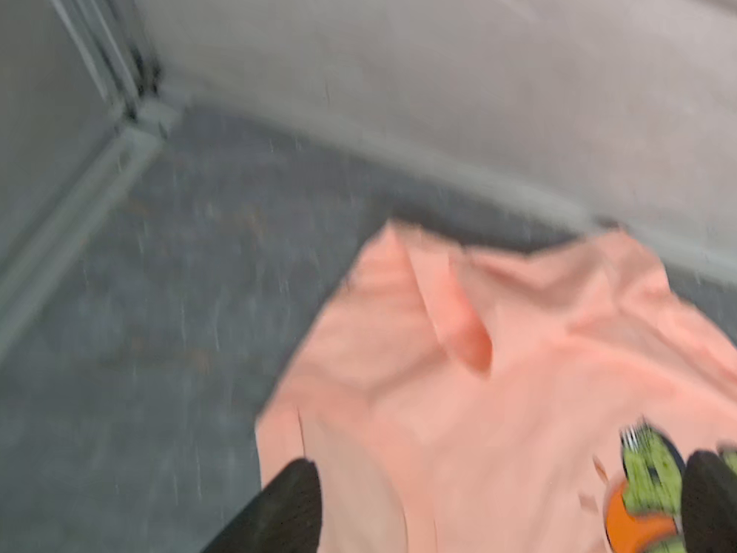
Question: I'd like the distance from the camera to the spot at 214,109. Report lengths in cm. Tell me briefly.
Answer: Estimated at 43.8 centimetres.

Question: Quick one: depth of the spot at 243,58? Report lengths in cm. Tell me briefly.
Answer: The camera is 42.2 centimetres from the spot at 243,58.

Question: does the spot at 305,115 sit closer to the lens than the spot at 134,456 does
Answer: nope

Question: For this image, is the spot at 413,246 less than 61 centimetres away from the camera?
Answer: yep

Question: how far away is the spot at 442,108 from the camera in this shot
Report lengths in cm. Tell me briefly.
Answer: It's roughly 38.1 centimetres from the lens.

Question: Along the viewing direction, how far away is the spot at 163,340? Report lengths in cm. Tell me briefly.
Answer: About 37.0 centimetres.

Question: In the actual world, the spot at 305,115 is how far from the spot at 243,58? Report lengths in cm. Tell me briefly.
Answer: Roughly 6.1 centimetres in a straight line.

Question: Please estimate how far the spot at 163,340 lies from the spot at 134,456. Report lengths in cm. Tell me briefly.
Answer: Looks like 6.3 centimetres.

